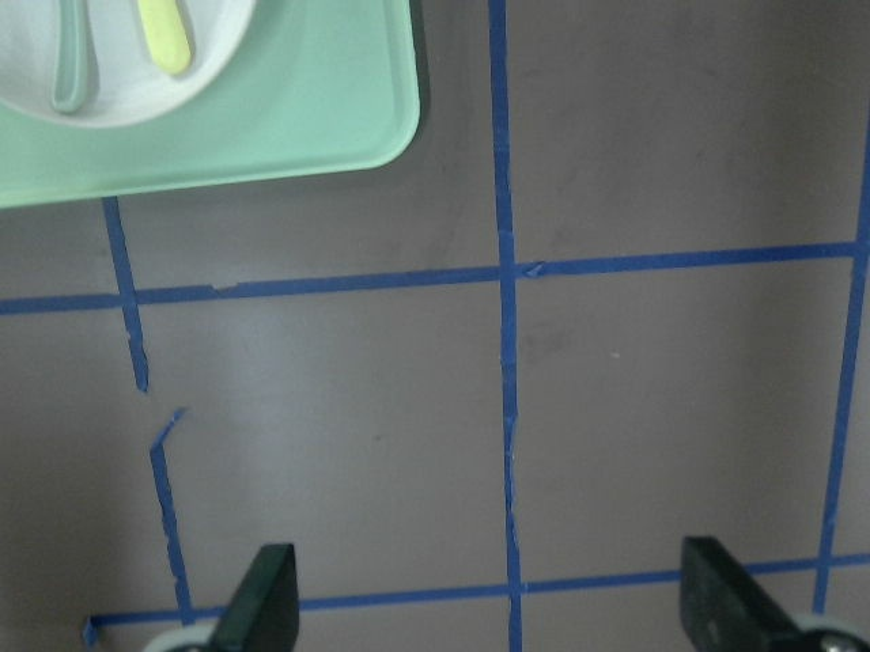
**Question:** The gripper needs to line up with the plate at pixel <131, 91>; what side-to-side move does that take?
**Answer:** left 0.192 m

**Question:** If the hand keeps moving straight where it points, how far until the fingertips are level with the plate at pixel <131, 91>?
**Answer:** roughly 0.222 m

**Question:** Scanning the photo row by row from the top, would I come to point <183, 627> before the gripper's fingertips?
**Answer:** no

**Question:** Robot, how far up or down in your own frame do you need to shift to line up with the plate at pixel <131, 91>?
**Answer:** up 0.173 m

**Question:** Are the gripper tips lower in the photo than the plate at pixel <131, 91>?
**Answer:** yes

